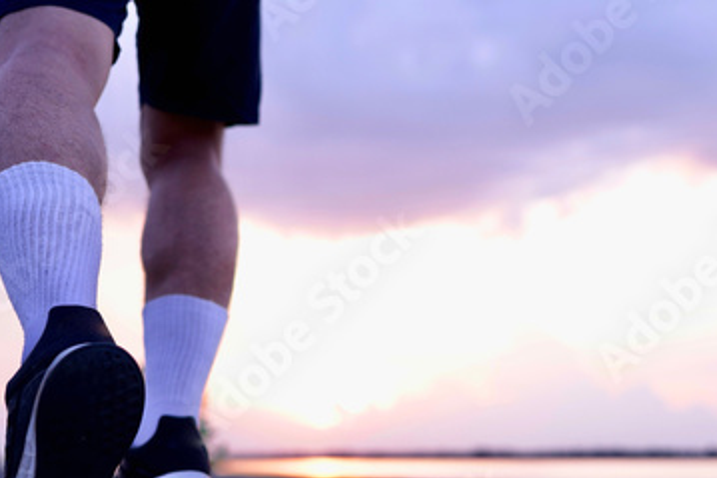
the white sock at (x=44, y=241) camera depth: 4.6 ft
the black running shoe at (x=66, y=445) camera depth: 4.3 ft
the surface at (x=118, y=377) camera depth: 4.3 ft
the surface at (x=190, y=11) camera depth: 6.1 ft
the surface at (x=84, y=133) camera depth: 4.9 ft
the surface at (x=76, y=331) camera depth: 4.5 ft
